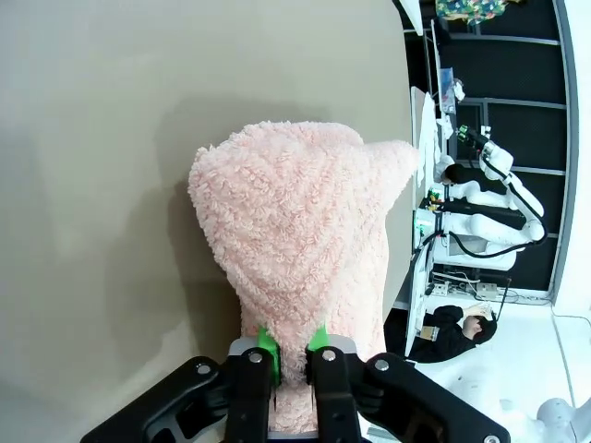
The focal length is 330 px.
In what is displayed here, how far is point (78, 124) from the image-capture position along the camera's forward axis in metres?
0.095

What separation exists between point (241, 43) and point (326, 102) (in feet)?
0.395

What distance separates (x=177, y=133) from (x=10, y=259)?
8.8 centimetres

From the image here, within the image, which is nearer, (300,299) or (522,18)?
(300,299)

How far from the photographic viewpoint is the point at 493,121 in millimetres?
3572

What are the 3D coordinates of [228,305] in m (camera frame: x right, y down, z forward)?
(-0.036, 0.043, 0.177)

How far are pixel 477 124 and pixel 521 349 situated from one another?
2.804 metres

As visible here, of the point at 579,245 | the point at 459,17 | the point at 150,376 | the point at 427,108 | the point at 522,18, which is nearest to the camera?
the point at 150,376

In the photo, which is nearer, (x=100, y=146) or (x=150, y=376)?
(x=100, y=146)

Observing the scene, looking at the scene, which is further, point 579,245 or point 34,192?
point 579,245

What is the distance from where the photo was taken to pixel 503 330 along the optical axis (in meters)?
3.442

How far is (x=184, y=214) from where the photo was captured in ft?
0.475

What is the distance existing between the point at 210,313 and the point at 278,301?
62mm

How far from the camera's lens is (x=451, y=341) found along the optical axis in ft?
7.138

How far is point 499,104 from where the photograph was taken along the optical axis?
345.8 cm

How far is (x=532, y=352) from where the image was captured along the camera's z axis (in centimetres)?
292.4

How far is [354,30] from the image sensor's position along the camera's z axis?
33.6cm

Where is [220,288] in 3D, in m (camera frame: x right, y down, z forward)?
(-0.039, 0.032, 0.170)

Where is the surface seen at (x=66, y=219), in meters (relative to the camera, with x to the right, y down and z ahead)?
(-0.077, -0.003, 0.095)

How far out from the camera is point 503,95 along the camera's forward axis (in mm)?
3383

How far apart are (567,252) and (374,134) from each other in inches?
178.59

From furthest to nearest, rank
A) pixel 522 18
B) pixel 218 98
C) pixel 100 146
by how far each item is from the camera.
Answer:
1. pixel 522 18
2. pixel 218 98
3. pixel 100 146

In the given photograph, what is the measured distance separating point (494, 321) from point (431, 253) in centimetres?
81.4
